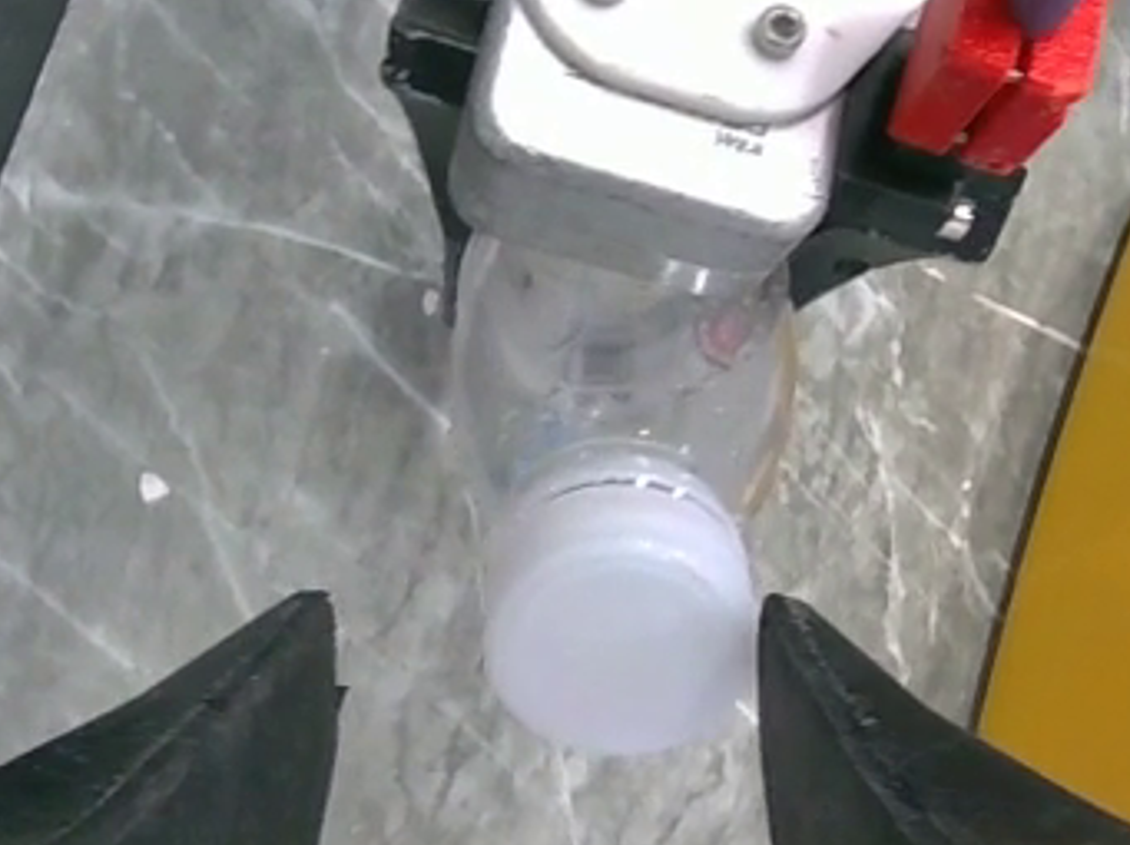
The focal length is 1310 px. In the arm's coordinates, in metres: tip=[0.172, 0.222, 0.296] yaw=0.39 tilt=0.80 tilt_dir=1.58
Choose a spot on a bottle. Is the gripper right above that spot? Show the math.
Bottle: pixel (618, 399)
Where the gripper would land: (541, 628)
Error right in the picture ≈ 0.019 m
Error up in the picture ≈ 0.023 m
Picture right, in the arm's axes = (cos(yaw), sin(yaw)) = (cos(0.39), sin(0.39)) = (0.925, 0.380)
Picture up, in the arm's axes = (-sin(yaw), cos(yaw)) = (-0.380, 0.925)
Move = error right × picture right + error up × picture up = 0.019 × (0.925, 0.380) + 0.023 × (-0.380, 0.925) = (0.009, 0.028) m
Target = tip + move = (0.172, 0.222) + (0.009, 0.028) = (0.181, 0.250) m
Length of the move = √(0.009² + 0.028²) = 0.029 m
Lined up (within 0.02 m)? 0.029 ≥ 0.02, so no
